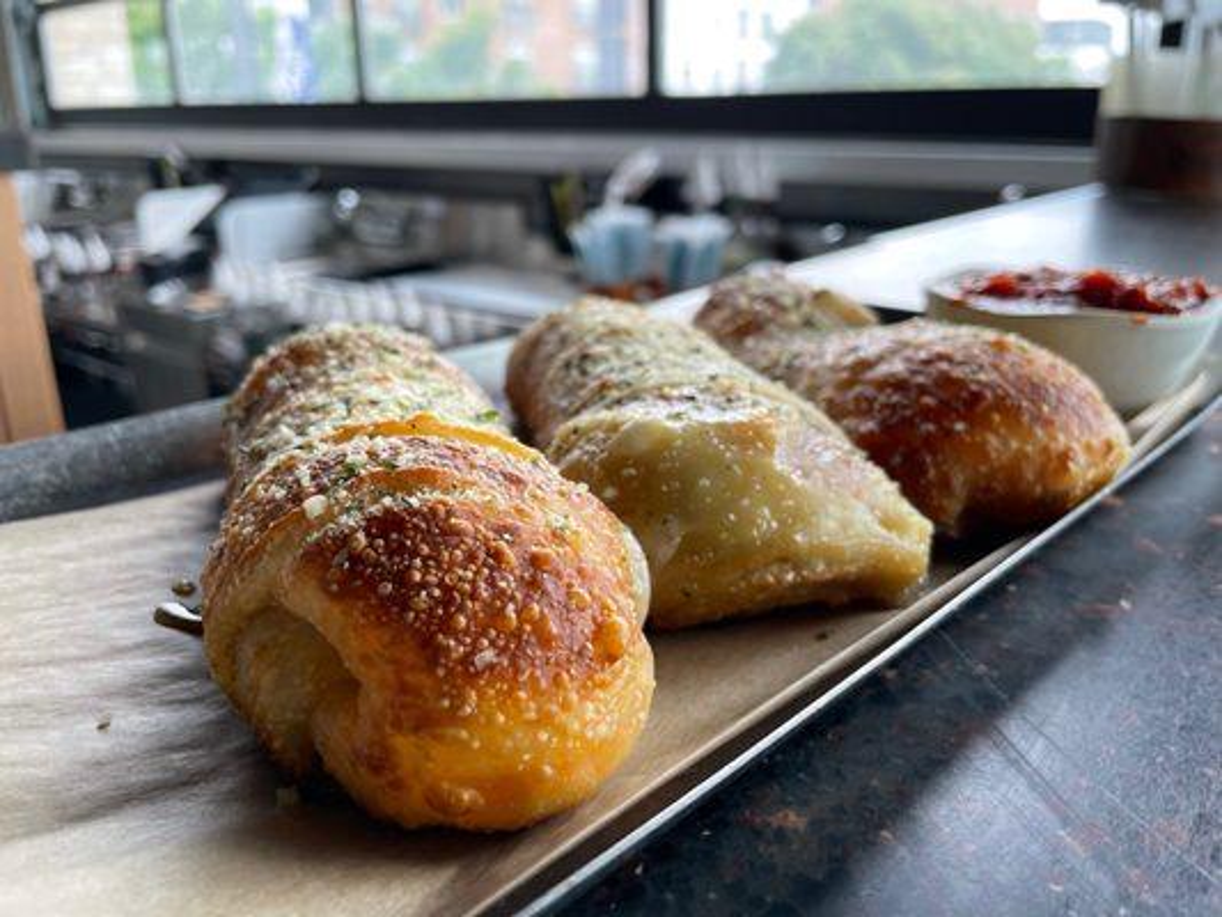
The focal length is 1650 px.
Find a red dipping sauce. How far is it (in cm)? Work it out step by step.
Location: (1092, 290)
Opposite edges: (961, 285), (1218, 294)
Size in the image = √((1218 − 961)² + (294 − 285)²) = 257 px
Actual size ≈ 6.9 cm
Distance = focal length × actual size / size in the image = 1650 × 6.9 / 257 = 44.3 cm
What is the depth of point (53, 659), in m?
0.341
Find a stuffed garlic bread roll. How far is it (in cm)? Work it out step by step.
Location: (420, 594)
Opposite edges: (264, 361), (567, 805)
Size in the image = √((567 − 264)² + (805 − 361)²) = 538 px
Actual size ≈ 9.8 cm
Distance = focal length × actual size / size in the image = 1650 × 9.8 / 538 = 30.1 cm
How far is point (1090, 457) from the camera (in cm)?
38.0
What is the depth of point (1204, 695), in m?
0.329
